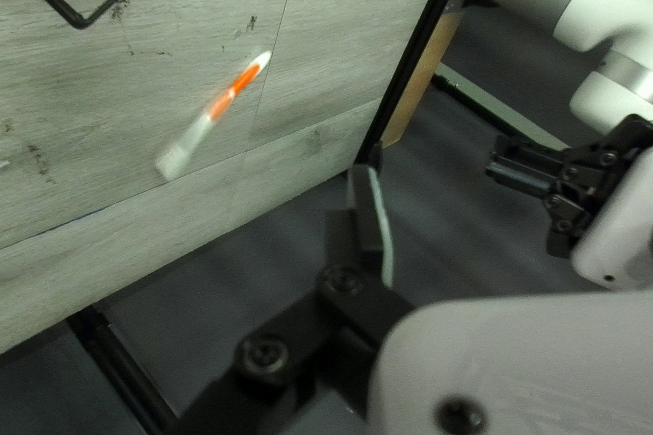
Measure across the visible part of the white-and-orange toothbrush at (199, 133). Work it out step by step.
Physical size ≈ 16.1 cm
Endpoints: (161, 174), (269, 60)
Apparent size = √((269 − 161)² + (174 − 60)²) = 157 px
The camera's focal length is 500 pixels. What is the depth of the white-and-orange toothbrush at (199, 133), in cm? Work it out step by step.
Depth = focal length × physical size ÷ apparent size = 500 × 16.1 ÷ 157 = 51.3 cm
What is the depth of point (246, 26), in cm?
46.5
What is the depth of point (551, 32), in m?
0.67
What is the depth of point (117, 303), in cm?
69.6
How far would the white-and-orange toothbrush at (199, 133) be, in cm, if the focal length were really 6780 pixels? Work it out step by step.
Depth = focal length × physical size ÷ apparent size = 6780 × 16.1 ÷ 157 = 695.3 cm
